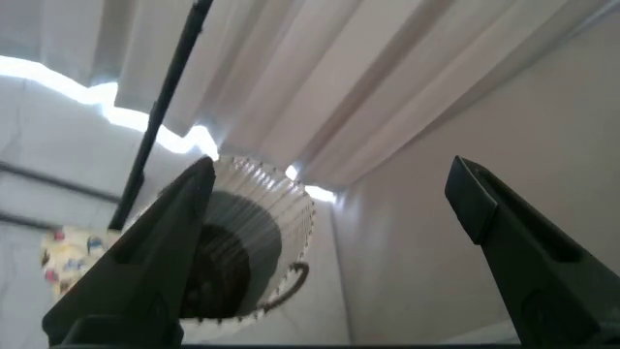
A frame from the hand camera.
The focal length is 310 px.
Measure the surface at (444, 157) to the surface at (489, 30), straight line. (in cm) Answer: They're about 46.3 centimetres apart.
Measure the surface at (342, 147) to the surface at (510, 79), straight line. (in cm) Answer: They're about 66.9 centimetres apart.
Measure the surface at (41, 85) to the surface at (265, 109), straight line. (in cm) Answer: They're about 74.1 centimetres apart.
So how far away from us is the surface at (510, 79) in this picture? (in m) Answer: About 1.108 metres from the camera.
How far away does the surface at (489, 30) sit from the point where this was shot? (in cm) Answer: I'd estimate 96.7 centimetres.
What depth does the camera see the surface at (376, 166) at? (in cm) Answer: It's about 147.3 centimetres away.
